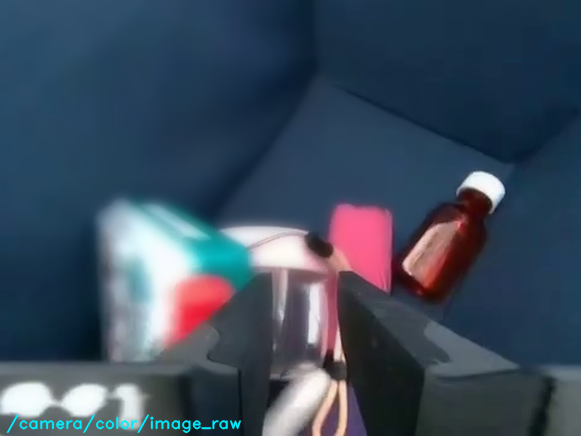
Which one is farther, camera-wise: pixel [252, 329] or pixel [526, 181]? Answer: pixel [526, 181]
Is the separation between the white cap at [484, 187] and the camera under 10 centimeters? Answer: no
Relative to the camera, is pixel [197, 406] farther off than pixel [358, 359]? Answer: no
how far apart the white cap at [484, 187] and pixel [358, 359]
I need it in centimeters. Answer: 24.9
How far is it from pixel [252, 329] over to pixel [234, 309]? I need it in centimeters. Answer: 1.0
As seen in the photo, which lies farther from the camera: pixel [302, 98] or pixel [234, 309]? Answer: pixel [302, 98]
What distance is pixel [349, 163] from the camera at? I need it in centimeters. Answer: 33.9
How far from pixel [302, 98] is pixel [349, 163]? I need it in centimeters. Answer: 8.0
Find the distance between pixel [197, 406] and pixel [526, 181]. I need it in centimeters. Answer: 31.4
